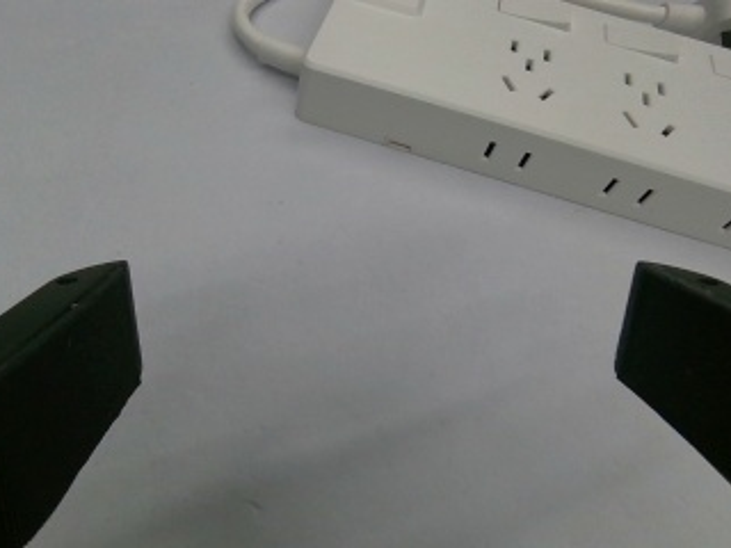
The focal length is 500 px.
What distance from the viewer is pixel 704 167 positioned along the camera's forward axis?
17.0 cm

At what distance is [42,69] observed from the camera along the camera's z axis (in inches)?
6.98

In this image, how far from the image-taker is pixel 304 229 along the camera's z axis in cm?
16.0

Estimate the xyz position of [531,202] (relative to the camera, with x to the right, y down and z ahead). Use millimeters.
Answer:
(60, -26, 182)

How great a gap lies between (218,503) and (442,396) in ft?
0.211

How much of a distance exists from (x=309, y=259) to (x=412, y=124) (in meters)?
0.062

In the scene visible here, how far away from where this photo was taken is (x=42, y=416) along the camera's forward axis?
0.063 meters

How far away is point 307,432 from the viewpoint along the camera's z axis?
128 millimetres

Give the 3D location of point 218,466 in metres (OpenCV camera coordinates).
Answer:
(-0.036, 0.048, 0.121)

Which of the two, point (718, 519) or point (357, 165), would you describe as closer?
point (718, 519)

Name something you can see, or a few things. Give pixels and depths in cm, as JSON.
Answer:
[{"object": "power strip", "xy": [595, 117], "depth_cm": 17.4}]

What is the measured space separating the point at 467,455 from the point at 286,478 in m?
0.048

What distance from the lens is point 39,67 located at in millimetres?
178

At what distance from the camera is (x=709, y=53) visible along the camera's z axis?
0.206 metres

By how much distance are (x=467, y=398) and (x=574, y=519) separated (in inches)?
1.55

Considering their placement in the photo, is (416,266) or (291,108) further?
(291,108)

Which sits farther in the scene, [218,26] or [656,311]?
[218,26]

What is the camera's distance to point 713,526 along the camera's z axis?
0.134 metres
